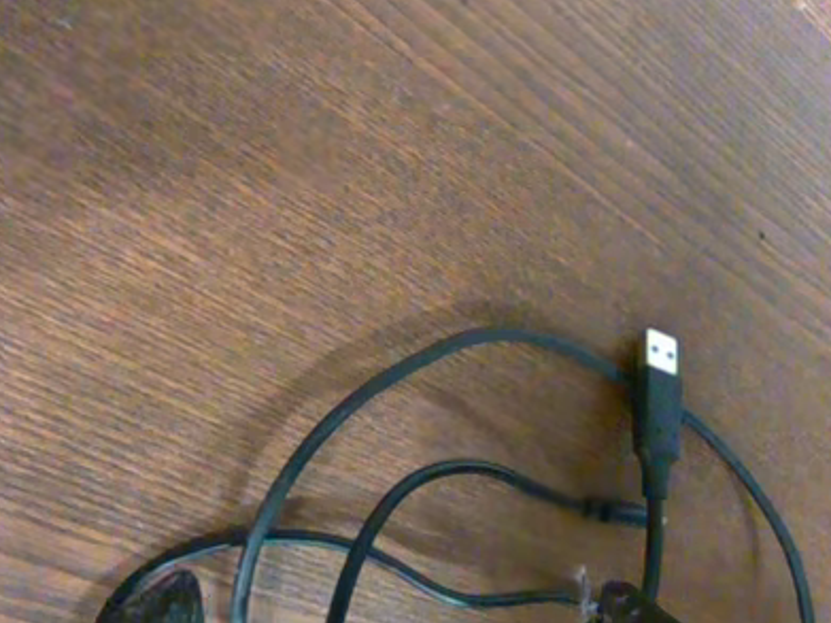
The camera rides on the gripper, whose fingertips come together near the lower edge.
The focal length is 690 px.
The silver USB plug at (662, 358) is on the left or the right of the end effector?
right

How far to go forward till I'm level with the silver USB plug at (662, 358) (mm)? Leave out the unit.
116

